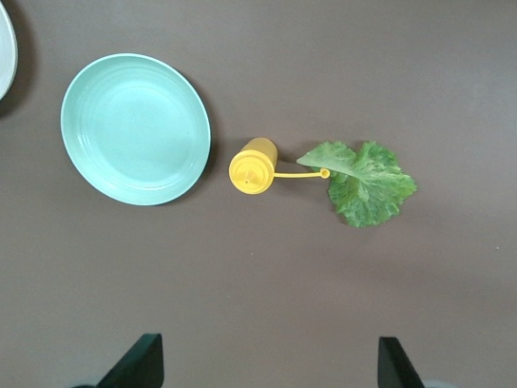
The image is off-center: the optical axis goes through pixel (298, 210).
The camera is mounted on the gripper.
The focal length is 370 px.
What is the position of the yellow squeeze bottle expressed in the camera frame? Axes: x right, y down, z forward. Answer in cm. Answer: [-4.7, -3.8, 37.7]
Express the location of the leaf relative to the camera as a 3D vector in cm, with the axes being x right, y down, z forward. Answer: [9.9, -2.8, 51.9]
